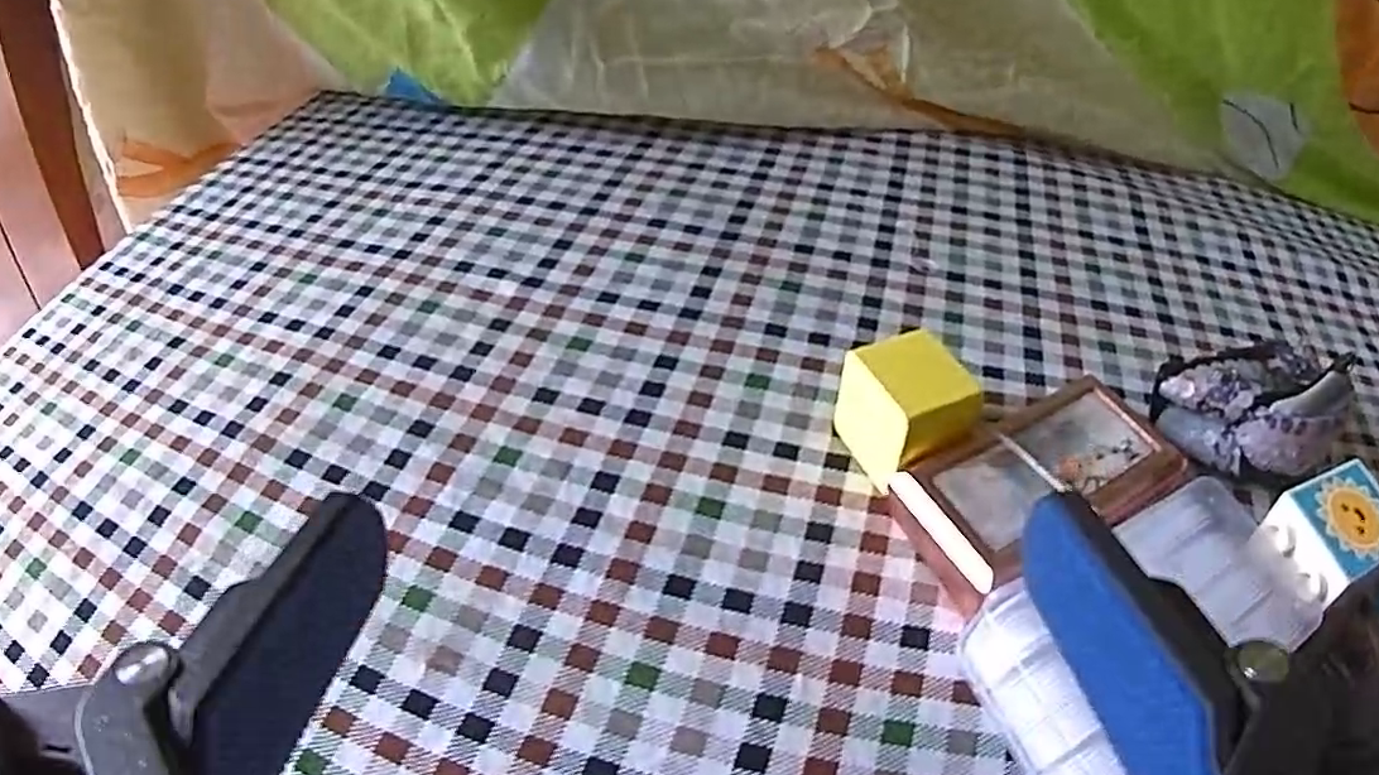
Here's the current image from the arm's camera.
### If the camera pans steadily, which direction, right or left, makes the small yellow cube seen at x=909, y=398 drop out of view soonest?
left

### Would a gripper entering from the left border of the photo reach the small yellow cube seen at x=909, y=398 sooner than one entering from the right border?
no

